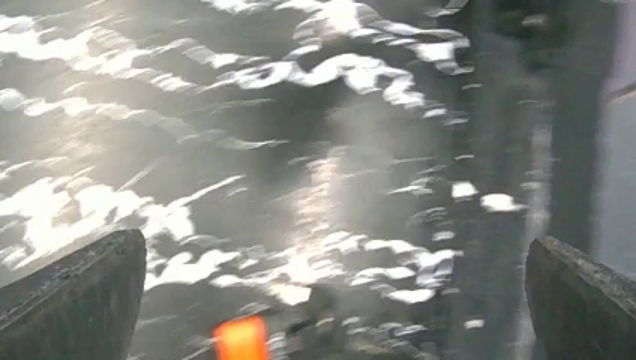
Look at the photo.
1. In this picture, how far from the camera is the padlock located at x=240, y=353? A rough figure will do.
approximately 41 cm
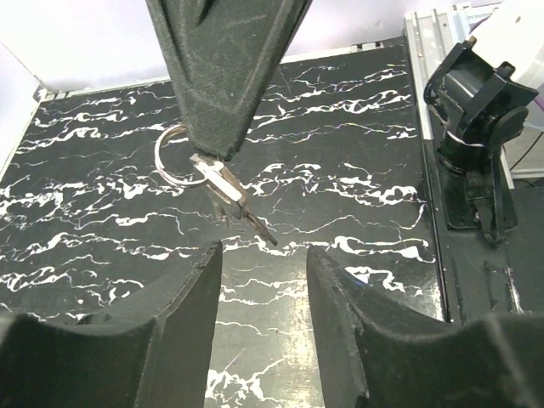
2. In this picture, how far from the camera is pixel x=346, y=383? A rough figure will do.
approximately 7 cm
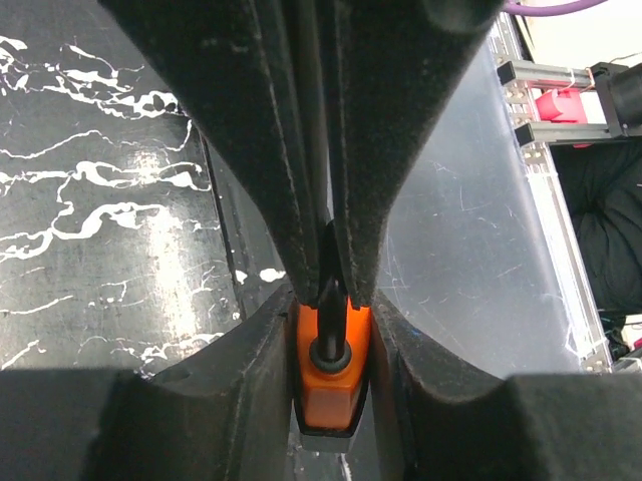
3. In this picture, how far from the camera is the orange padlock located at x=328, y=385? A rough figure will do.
approximately 11 cm
